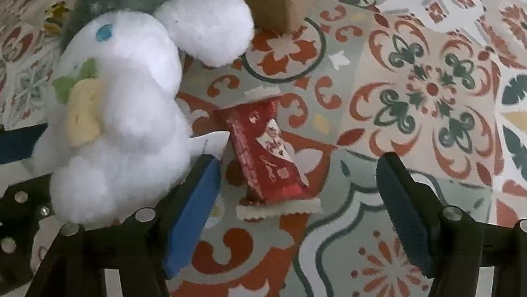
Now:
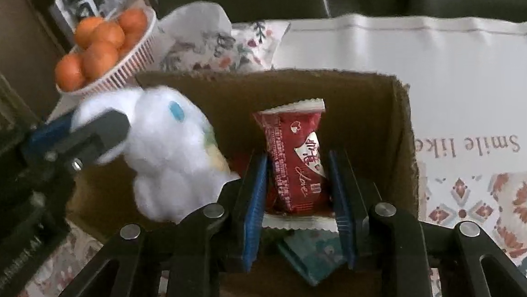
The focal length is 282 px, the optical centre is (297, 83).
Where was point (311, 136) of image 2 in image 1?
moved
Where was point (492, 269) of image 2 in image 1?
on the gripper
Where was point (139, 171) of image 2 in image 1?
moved
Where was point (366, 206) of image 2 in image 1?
on the gripper
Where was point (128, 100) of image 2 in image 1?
moved
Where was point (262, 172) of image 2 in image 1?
on the gripper
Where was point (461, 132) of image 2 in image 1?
out of view
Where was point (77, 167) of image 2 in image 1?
on the gripper
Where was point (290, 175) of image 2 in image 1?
moved
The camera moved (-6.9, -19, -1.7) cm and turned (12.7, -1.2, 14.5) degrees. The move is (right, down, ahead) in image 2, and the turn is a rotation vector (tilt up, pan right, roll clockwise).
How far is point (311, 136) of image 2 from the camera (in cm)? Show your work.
Same point in image 1: it moved, so can't triangulate
Estimated depth ≈ 11.7 cm
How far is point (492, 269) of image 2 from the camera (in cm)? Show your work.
Same point in image 1: it moves with the camera, so can't triangulate
Estimated depth ≈ 4.9 cm
